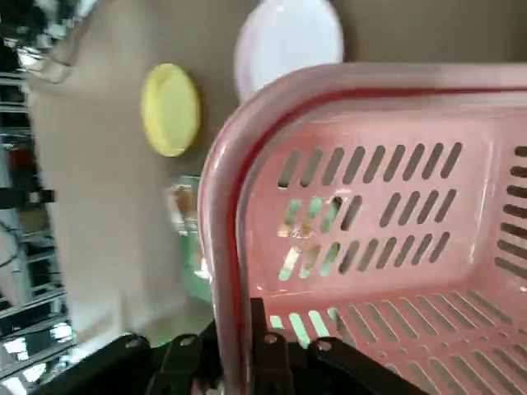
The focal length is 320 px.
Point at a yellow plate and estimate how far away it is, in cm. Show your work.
Pixel: (170, 103)
Endpoints: (170, 64), (170, 155)
Span in the image = 155 − 64 = 91 px
True span ≈ 18.0 cm
Distance from the camera = focal length × true span ÷ span in the image = 320 × 18.0 ÷ 91 = 63.3 cm
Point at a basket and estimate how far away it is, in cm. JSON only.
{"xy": [412, 275], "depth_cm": 30.9}
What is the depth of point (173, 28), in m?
0.611
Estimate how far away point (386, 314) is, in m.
0.275
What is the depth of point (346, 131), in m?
0.248
